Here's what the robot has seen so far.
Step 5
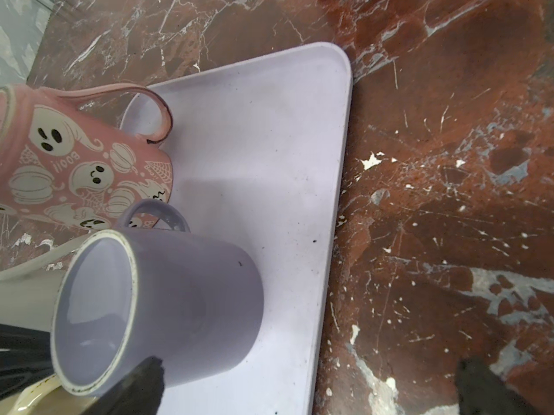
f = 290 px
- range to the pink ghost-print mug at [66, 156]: 20 cm.
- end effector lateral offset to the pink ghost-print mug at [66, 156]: Left by 16 cm.
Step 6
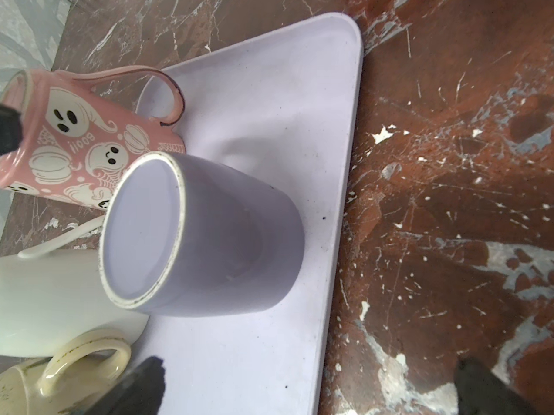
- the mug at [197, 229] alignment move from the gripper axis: Left by 5 cm, up by 2 cm.
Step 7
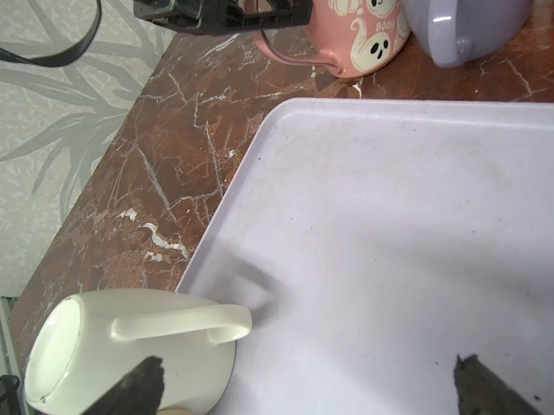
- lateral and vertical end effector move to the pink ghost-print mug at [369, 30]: Right by 5 cm, up by 10 cm.
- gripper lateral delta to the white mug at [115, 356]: Left by 10 cm.
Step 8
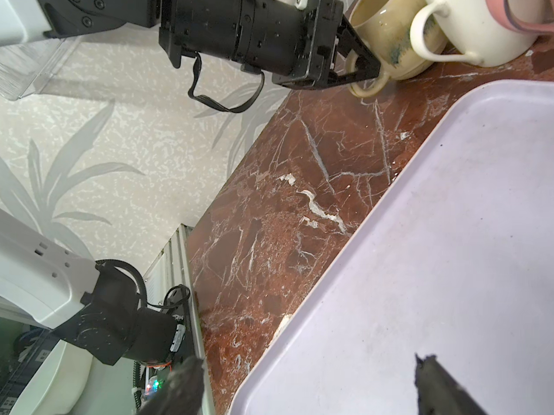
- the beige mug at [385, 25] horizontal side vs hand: Right.
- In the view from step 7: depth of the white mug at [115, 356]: 16 cm.
